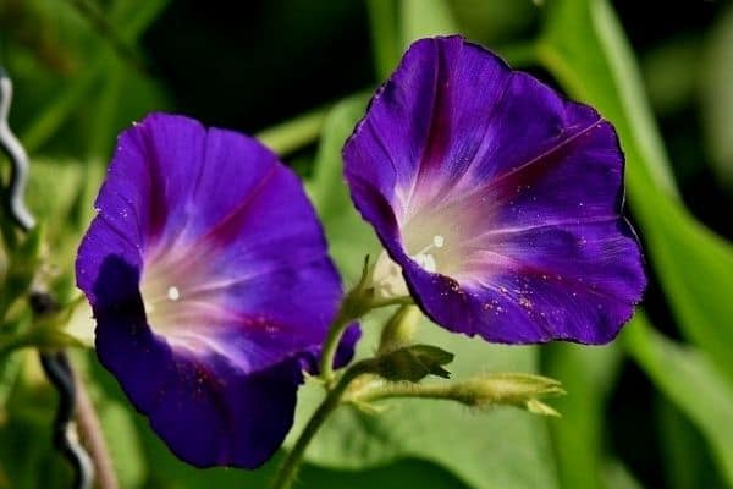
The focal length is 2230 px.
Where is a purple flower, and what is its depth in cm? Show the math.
Pixel: (207, 287)
Edge pixels: (177, 116), (238, 466)
Apparent span = √((238 - 177)² + (466 - 116)²) = 355 px
Physical span ≈ 6.6 cm
Depth = focal length · physical span / apparent span = 2230 · 6.6 / 355 = 41.5 cm
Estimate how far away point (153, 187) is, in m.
0.403
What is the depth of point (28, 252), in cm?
41.9
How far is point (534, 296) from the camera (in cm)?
38.4
